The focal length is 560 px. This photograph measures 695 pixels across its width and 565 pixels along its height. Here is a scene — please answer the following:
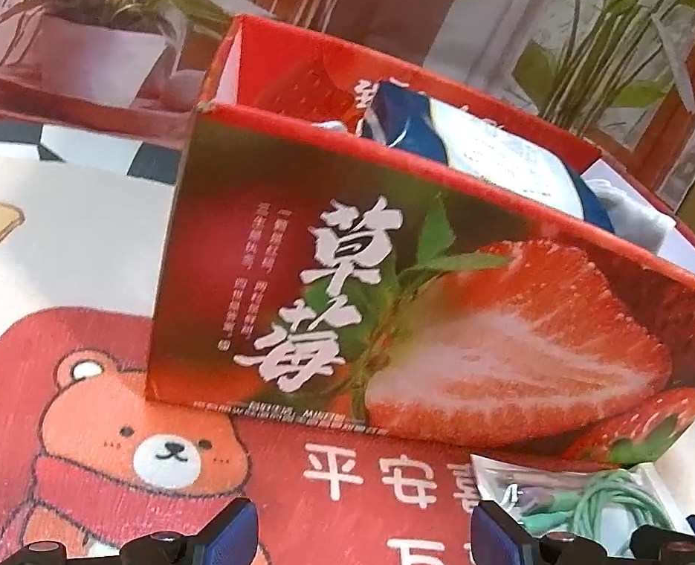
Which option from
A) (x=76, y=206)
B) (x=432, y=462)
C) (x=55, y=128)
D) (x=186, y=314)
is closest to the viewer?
(x=186, y=314)

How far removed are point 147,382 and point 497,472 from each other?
0.162 metres

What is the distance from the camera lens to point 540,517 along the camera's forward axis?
0.220 meters

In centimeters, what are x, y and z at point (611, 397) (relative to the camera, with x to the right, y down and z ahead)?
(12.6, 5.1, 23.6)

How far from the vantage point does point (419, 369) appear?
21.2cm

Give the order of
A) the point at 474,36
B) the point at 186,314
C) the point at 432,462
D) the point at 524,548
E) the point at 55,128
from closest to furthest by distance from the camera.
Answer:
1. the point at 524,548
2. the point at 186,314
3. the point at 432,462
4. the point at 55,128
5. the point at 474,36

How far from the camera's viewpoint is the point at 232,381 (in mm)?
206

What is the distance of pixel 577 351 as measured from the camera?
215 millimetres

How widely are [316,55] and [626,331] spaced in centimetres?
25.3

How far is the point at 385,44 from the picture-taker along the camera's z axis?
1.662 ft

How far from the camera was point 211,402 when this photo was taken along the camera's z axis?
0.692 feet

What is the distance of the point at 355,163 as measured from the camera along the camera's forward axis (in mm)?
161

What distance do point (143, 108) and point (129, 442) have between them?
427 millimetres

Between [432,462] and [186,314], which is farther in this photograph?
[432,462]

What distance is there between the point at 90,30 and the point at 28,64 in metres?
0.078

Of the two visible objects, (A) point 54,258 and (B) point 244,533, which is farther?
(A) point 54,258

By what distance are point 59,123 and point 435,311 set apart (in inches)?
19.45

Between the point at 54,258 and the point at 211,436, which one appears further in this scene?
the point at 54,258

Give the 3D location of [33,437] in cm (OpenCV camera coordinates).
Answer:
(-11.8, 5.4, 17.5)

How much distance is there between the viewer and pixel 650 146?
0.567 metres

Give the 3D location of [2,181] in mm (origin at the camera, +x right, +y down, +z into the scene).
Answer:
(-222, -74, 301)

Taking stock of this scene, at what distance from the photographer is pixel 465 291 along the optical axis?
192 millimetres

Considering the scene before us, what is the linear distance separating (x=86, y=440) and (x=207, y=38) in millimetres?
427
